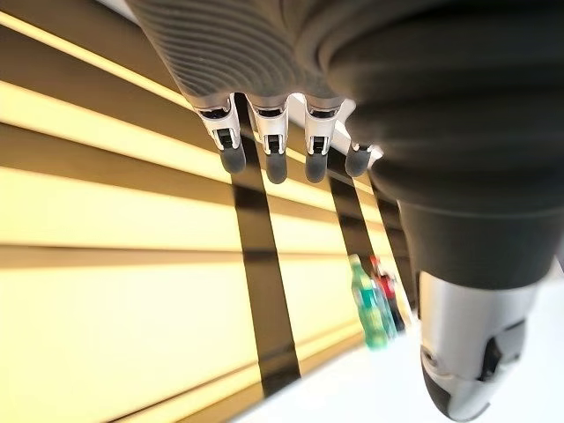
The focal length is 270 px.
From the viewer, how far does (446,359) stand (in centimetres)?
15.0

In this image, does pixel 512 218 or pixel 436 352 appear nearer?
pixel 512 218

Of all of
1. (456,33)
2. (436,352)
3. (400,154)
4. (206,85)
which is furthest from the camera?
(436,352)

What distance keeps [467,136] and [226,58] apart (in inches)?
2.92

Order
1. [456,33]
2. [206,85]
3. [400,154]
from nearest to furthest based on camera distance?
[456,33] → [400,154] → [206,85]

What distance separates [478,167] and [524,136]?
1.0cm

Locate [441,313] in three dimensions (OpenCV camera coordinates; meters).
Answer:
(0.061, 0.034, 0.109)

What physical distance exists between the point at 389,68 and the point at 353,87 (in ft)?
0.035

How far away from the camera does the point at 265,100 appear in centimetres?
12.6

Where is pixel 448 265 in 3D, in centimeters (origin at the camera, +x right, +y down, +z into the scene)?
(5.3, 1.2, 9.1)

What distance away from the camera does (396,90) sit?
65 millimetres

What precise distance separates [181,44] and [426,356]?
192mm

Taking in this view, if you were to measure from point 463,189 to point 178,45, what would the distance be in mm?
94

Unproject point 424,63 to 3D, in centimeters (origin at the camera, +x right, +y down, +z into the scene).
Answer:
(2.9, -3.5, 5.9)

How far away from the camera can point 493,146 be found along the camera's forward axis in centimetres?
6.3

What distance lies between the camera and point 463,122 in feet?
0.204

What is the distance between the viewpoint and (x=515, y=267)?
8.2cm

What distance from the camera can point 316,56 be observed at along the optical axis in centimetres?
7.2

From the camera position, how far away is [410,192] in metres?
0.079

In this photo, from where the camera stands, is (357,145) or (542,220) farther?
(357,145)

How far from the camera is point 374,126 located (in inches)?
2.89

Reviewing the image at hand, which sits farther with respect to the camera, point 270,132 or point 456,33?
point 270,132

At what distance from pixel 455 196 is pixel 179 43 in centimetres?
9.3
